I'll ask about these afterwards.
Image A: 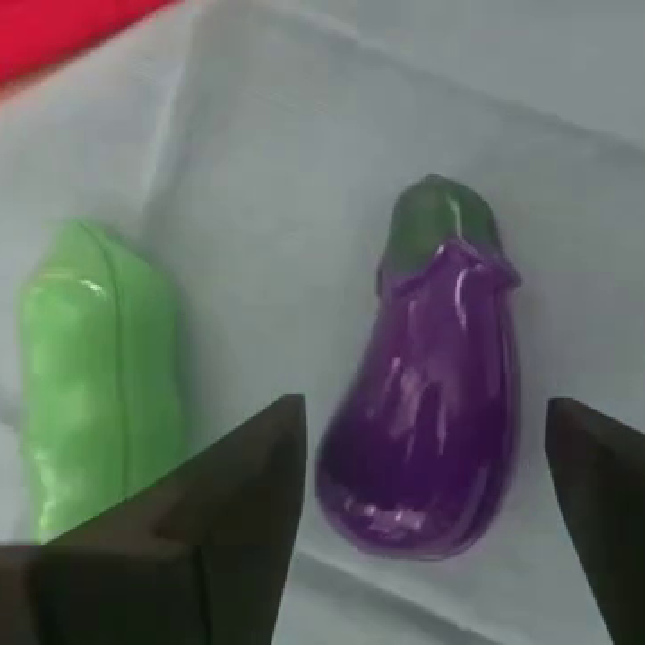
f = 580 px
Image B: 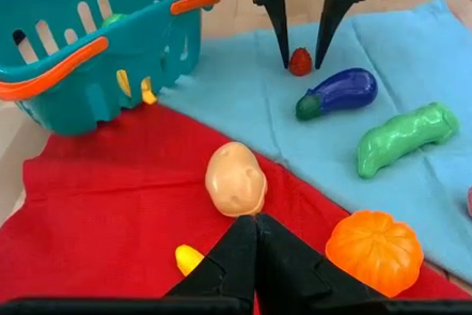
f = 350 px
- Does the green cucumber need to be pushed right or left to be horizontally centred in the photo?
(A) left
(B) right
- A
